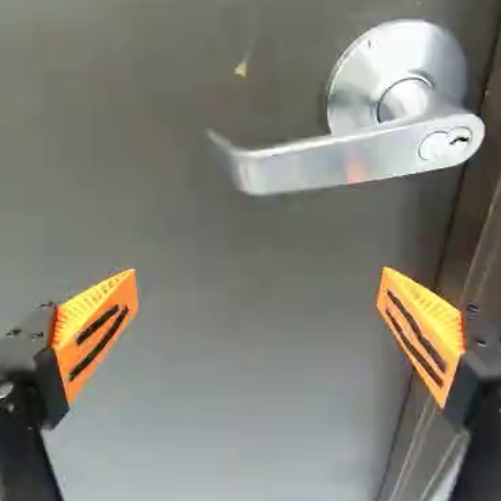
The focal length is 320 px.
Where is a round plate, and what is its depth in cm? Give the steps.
Position in the image: (397, 50)
Edge pixels: (327, 88), (462, 52)
Span in pixels = sqrt((462 - 327)^2 + (88 - 52)^2) = 140 px
Actual span ≈ 8.0 cm
Distance from the camera = focal length * actual span / span in pixels = 320 * 8.0 / 140 = 18.3 cm
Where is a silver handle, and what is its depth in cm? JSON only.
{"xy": [399, 122], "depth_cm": 15.1}
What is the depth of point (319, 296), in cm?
29.4
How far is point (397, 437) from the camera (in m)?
0.444
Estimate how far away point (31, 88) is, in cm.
18.8
